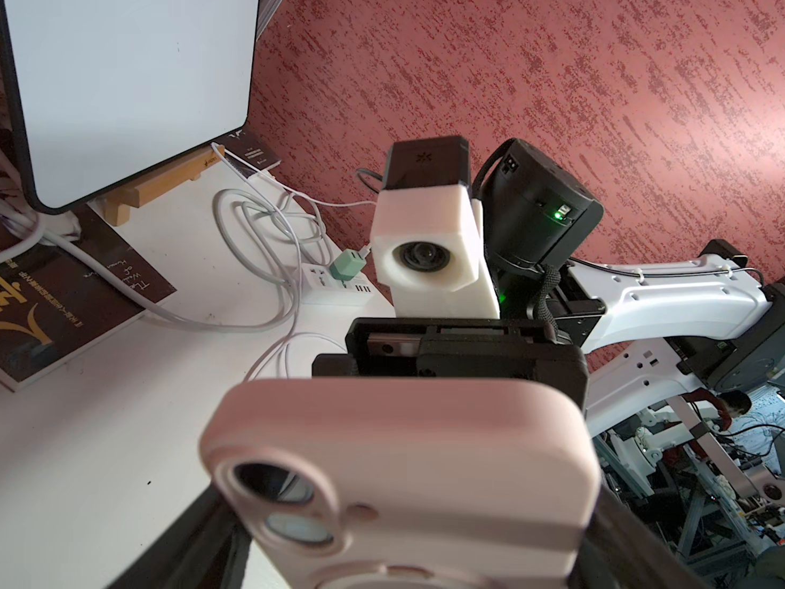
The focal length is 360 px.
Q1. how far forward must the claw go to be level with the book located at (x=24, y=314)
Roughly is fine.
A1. Approx. 159 millimetres.

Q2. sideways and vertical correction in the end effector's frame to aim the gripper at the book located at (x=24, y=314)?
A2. 279 millimetres left / 61 millimetres down.

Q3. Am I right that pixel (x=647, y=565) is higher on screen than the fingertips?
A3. No.

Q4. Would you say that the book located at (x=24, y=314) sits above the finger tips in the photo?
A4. Yes.

